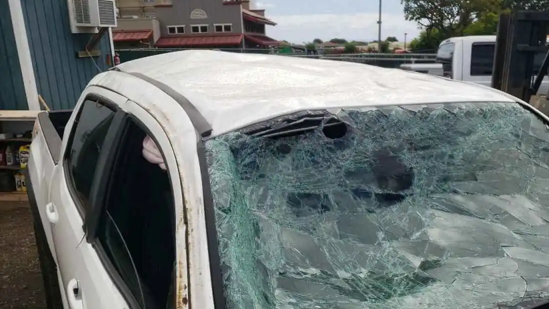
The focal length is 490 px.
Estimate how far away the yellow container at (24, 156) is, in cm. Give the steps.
Endpoints: (24, 144), (23, 169)
Real size ≈ 28.0 cm
Apparent size = √((24 - 23)² + (169 - 144)²) = 25 px
Distance = focal length × real size / apparent size = 490 × 28.0 / 25 = 548.8 cm
